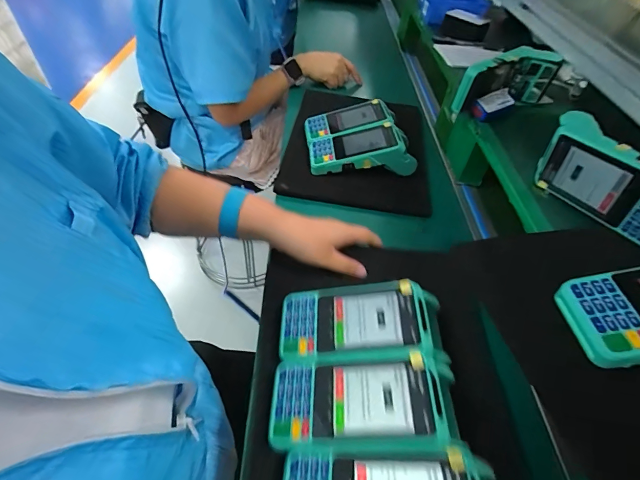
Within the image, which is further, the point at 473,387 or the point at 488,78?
the point at 488,78

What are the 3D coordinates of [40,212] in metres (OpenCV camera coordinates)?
(-0.157, -0.015, 0.201)

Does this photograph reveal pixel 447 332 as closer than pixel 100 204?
No

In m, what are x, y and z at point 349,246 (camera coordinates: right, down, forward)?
(0.035, 0.008, 0.427)

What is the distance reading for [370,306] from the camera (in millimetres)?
365

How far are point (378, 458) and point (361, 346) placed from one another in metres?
0.093

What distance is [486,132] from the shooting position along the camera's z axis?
1.678 feet

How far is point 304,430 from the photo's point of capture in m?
0.304

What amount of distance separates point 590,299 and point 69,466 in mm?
364

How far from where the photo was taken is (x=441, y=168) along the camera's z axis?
612 millimetres

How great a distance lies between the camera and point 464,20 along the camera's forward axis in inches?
28.78

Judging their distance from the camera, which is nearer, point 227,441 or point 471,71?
point 227,441

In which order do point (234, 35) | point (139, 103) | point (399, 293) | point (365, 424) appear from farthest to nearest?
point (139, 103), point (234, 35), point (399, 293), point (365, 424)

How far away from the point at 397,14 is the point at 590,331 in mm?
1194

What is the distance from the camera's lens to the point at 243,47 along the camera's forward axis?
710 mm

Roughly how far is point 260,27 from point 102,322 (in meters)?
0.716

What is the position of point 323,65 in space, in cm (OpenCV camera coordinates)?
(0.8, -37.7, 76.9)

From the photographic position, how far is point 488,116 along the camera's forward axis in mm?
533

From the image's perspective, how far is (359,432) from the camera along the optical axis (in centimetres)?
29.2

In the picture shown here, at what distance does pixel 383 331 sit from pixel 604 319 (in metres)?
0.177

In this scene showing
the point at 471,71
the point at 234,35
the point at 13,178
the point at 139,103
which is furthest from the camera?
the point at 139,103

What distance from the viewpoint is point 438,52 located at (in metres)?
0.711

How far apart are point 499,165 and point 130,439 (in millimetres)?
483
